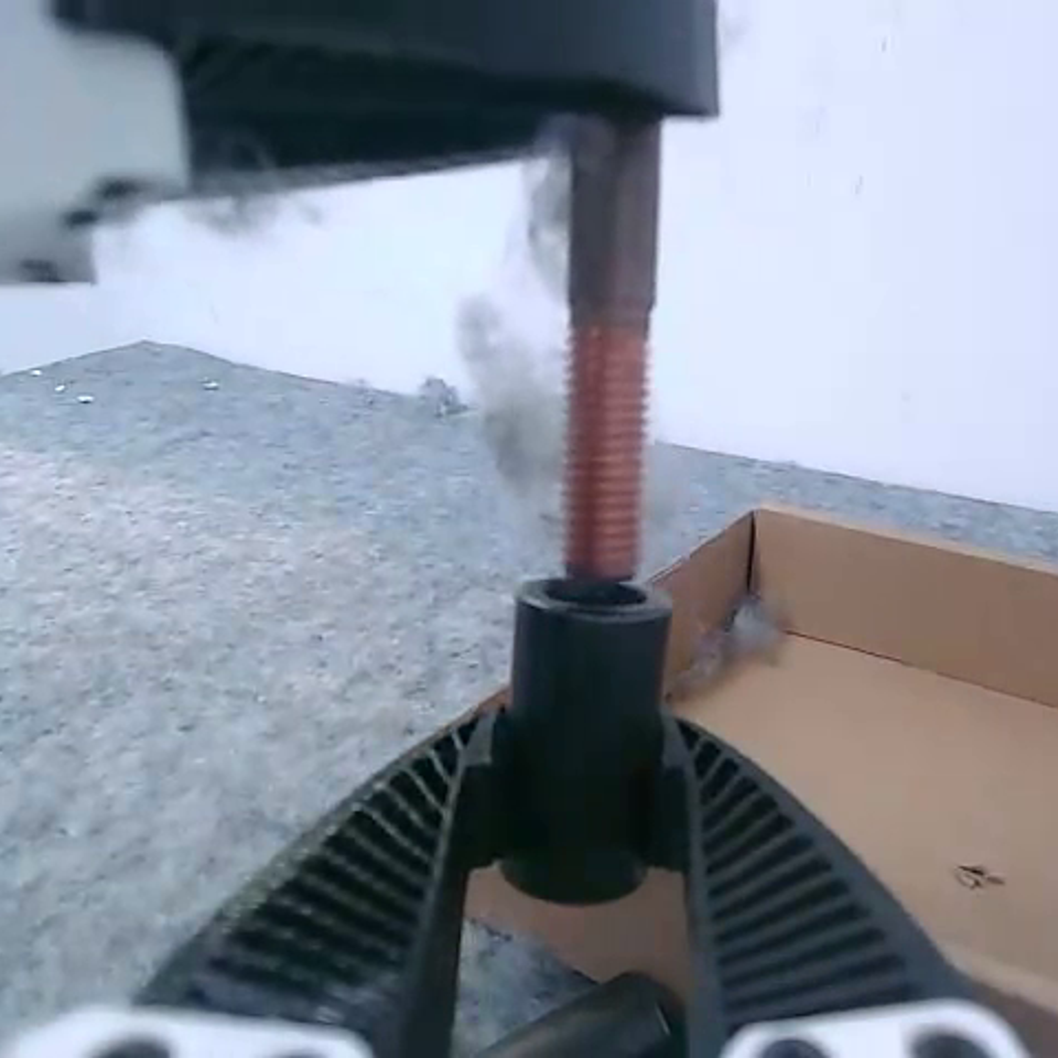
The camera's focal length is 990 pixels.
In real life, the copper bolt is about 2 inches long.
